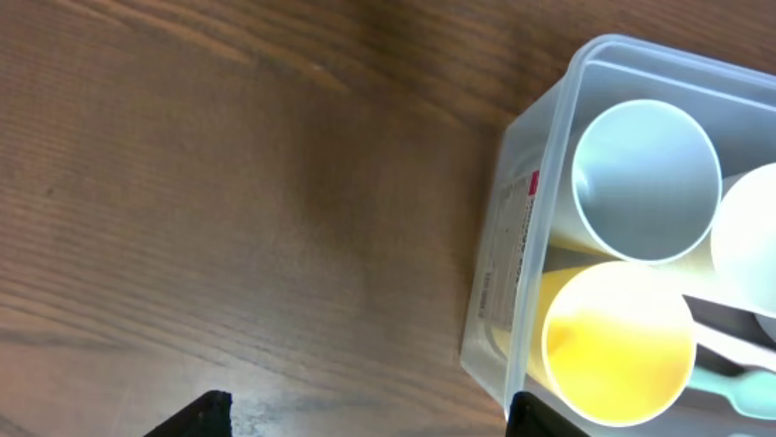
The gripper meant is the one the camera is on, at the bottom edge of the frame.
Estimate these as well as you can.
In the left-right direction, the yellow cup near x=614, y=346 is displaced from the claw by 13.7 cm right.
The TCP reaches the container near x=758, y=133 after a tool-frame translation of 20.3 cm right, 2.6 cm up and 16.5 cm forward.
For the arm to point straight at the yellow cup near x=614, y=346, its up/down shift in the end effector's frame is 8.0 cm down.
